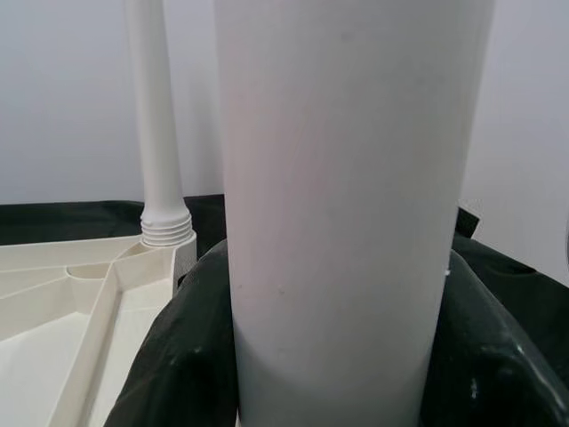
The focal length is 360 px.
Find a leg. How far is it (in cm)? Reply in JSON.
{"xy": [342, 177], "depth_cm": 5.1}
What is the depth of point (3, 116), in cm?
41.3
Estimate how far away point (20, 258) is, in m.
0.357
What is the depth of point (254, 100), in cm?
5.3
